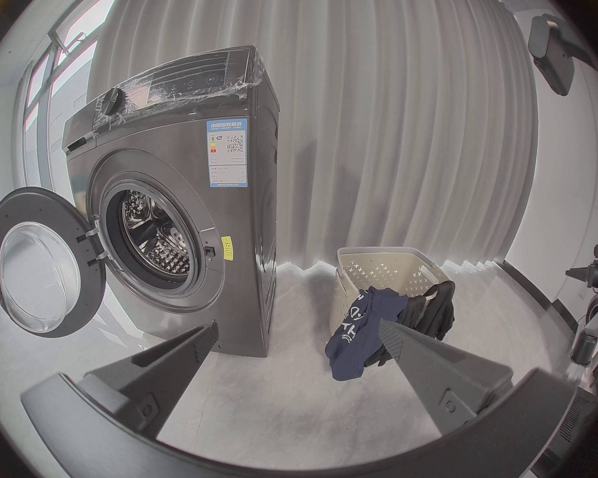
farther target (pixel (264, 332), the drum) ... drum
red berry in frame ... false
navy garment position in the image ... (358, 332)
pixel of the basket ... (381, 264)
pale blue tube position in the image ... pale blue tube not visible
